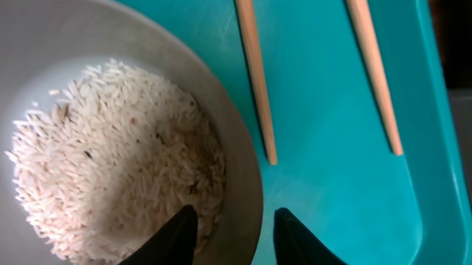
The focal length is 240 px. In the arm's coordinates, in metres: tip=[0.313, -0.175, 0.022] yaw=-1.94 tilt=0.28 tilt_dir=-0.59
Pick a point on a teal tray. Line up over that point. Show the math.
Teal tray: pixel (380, 203)
Where the gripper would land: (234, 213)
Error right in the image ≈ 0.081 m
Error up in the image ≈ -0.010 m (as if seen from straight overhead; perspective puts the point's pixel above the landing spot)
Image right, in the arm's axes = (cos(yaw), sin(yaw)) = (cos(-1.94), sin(-1.94)) = (-0.361, -0.933)
Image up, in the arm's axes = (-sin(yaw), cos(yaw)) = (0.933, -0.361)
Move = error right * image right + error up * image up = 0.081 * (-0.361, -0.933) + (-0.010) * (0.933, -0.361) = (-0.039, -0.072) m
New position = tip + move = (0.313, -0.175) + (-0.039, -0.072) = (0.274, -0.247) m
Distance to move = sqrt((-0.039)^2 + (-0.072)^2) = 0.082 m
Lined up before moving (within 0.02 m)? 0.082 >= 0.02, so no
